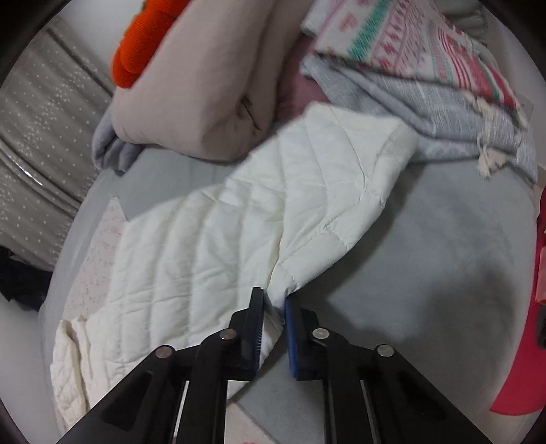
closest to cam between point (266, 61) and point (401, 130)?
Point (401, 130)
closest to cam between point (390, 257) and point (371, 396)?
Point (371, 396)
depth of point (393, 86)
Roughly 12.7 cm
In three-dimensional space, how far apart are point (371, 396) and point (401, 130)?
Roughly 16.1 cm
